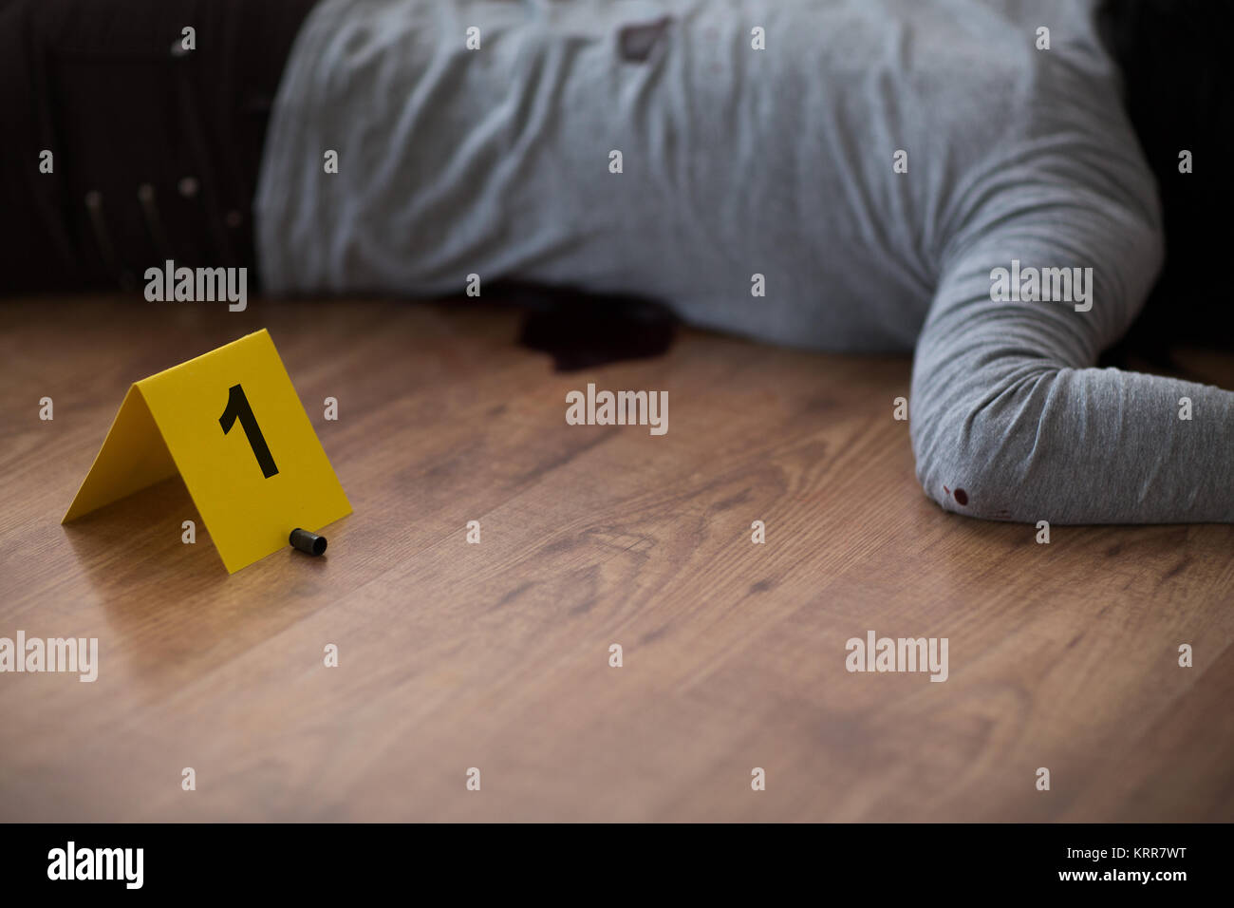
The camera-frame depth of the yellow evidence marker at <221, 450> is 99.4 cm.
